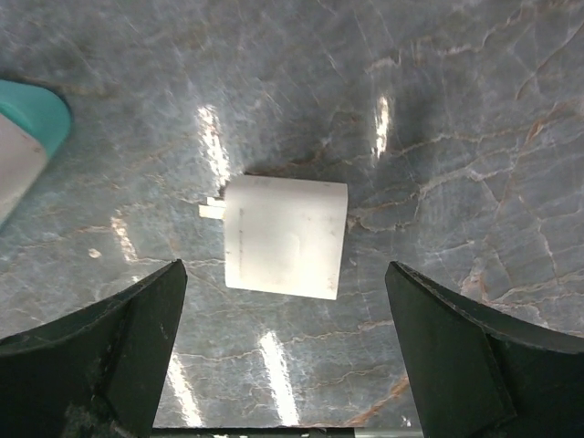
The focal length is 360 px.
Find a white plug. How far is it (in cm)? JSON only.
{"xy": [285, 235], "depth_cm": 16.3}
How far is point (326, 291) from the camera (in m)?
0.17
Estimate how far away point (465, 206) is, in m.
0.18
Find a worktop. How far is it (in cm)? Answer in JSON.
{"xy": [438, 109], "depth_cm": 16.4}
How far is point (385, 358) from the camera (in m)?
0.22
